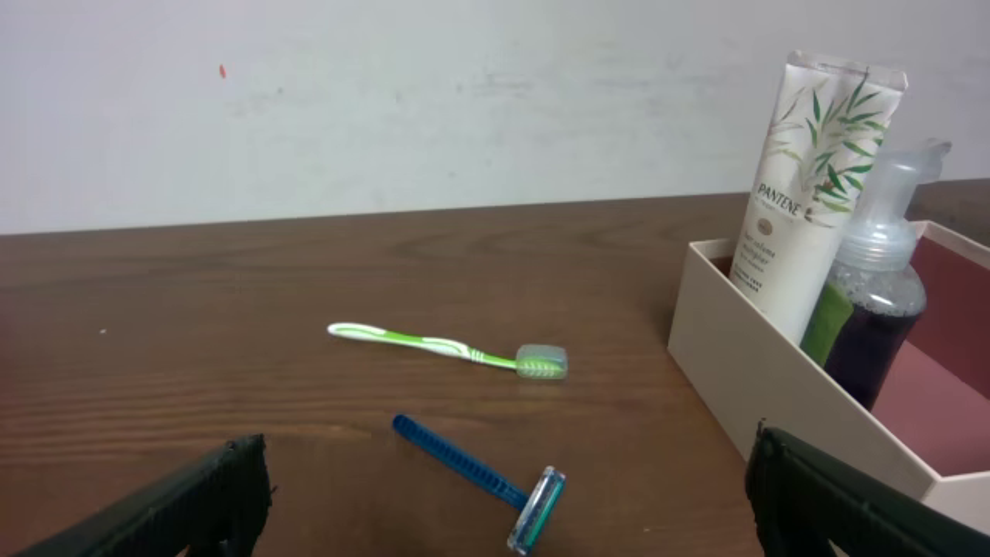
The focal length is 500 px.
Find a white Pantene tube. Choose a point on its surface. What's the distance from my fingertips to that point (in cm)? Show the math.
Where the fingertips would meet: at (493, 457), depth ≈ 9.5 cm
White Pantene tube: at (840, 95), depth ≈ 23.4 cm
Forward = object depth − fingertip depth = 23.4 − 9.5 = 13.9 cm
Right of the fingertips ≈ 16.2 cm
Down from the fingertips ≈ -12.1 cm
Total distance = √(forward² + right² + down²) = √(13.9² + 16.2² + (-12.1)²) = 24.5 cm
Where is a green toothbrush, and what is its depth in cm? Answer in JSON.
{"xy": [542, 361], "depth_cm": 35.5}
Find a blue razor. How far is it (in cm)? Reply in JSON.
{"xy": [534, 505], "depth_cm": 25.8}
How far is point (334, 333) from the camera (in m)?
0.400
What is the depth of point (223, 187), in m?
0.568
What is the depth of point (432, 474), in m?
0.290
